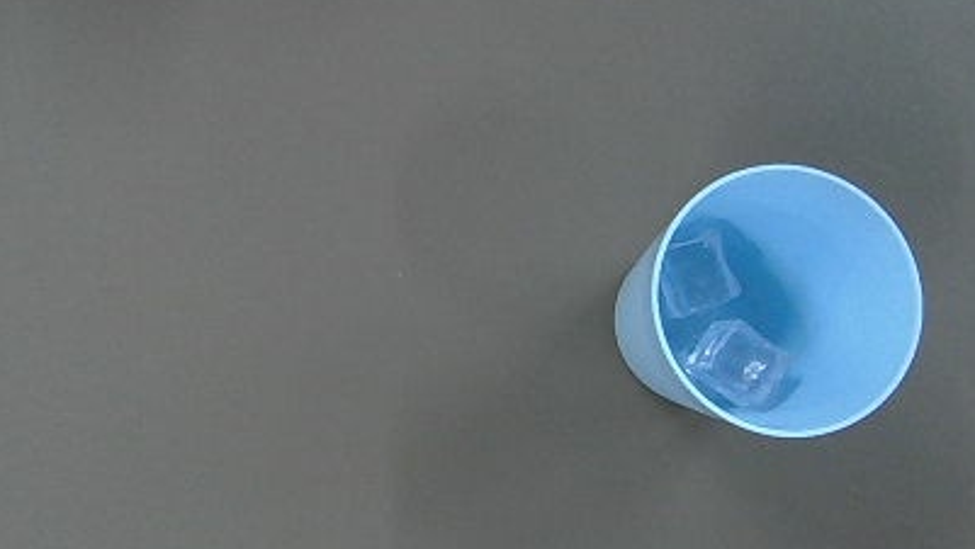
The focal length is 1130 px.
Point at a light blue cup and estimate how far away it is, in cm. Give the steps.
Location: (840, 263)
Endpoints: (727, 422), (826, 174)
Span in the image = √((826 - 727)² + (422 - 174)²) = 267 px
True span ≈ 8.1 cm
Distance from the camera = focal length × true span / span in the image = 1130 × 8.1 / 267 = 34.3 cm
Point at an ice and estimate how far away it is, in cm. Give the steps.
Location: (733, 360)
Endpoints: (699, 338), (778, 394)
Span in the image = √((778 - 699)² + (394 - 338)²) = 97 px
True span ≈ 3.1 cm
Distance from the camera = focal length × true span / span in the image = 1130 × 3.1 / 97 = 36.1 cm
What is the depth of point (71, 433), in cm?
39.1
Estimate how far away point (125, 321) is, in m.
0.395
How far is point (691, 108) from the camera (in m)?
0.406
